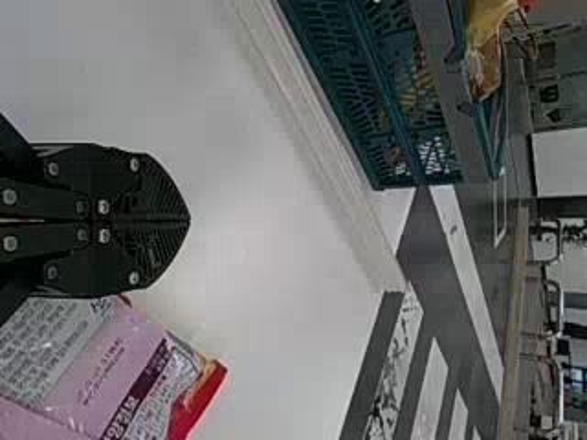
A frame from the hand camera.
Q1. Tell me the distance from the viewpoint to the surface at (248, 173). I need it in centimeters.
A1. roughly 35.5 centimeters

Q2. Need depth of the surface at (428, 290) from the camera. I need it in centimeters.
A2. roughly 304.4 centimeters

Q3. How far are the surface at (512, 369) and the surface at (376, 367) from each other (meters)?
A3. roughly 4.687 meters

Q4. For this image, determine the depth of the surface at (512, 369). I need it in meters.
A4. roughly 5.788 meters

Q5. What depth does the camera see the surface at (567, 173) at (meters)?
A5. roughly 8.607 meters

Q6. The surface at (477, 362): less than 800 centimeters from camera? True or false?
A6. true

